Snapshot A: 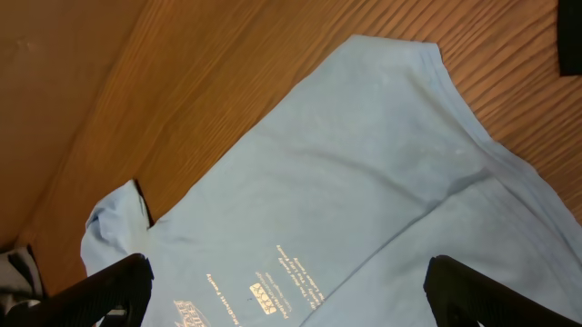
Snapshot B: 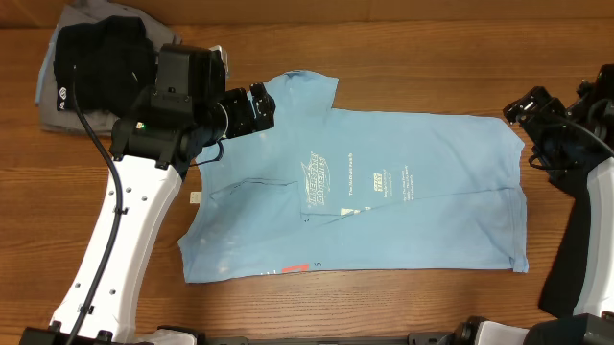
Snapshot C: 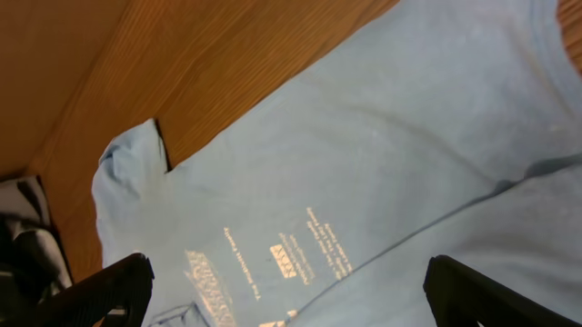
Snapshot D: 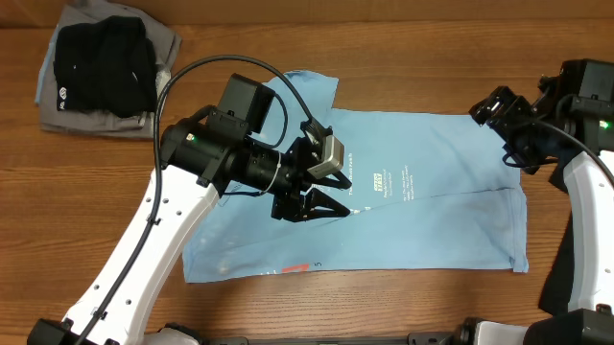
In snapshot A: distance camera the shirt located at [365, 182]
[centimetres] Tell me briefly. 30.0 cm from the camera.
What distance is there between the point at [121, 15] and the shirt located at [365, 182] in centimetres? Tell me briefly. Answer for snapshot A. That's roughly 41.0 cm.
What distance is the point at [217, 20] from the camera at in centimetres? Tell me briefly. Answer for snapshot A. 37.0 cm, roughly.
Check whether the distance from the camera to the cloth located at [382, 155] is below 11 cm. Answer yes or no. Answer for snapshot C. No
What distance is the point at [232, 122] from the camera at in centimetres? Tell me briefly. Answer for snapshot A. Roughly 37.0 cm.
